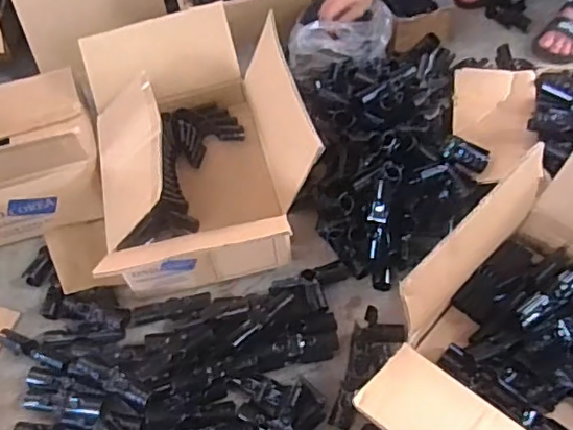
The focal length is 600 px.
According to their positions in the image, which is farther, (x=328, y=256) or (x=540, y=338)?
(x=328, y=256)

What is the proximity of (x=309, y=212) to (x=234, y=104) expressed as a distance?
0.769ft

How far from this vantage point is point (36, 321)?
0.935 m

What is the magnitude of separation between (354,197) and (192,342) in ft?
1.140

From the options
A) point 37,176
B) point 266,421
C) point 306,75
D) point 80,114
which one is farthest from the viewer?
point 306,75

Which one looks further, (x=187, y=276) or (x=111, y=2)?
(x=111, y=2)

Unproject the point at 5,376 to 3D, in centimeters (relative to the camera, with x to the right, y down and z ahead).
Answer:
(-44.6, 25.5, 89.2)

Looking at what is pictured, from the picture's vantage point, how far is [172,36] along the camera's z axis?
1.064 metres

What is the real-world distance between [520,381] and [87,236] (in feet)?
2.363

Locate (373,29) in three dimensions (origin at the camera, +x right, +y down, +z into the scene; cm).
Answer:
(16.5, -35.7, 125.9)

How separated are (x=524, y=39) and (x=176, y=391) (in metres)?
1.073

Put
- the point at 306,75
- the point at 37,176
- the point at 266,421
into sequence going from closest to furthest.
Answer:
the point at 266,421 < the point at 37,176 < the point at 306,75

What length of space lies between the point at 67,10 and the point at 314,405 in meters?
0.954

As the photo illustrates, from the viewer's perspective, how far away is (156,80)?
1051mm

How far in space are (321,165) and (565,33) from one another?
662 mm

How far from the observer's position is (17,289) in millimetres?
982

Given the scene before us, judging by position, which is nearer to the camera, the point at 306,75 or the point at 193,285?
the point at 193,285

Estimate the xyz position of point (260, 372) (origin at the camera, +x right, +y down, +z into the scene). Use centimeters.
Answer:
(-4.1, 23.5, 86.2)

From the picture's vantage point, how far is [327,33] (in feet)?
4.111

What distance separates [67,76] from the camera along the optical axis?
1126 millimetres

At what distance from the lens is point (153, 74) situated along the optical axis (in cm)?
105.0

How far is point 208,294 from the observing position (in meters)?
0.984

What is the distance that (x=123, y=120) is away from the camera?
102.0 cm
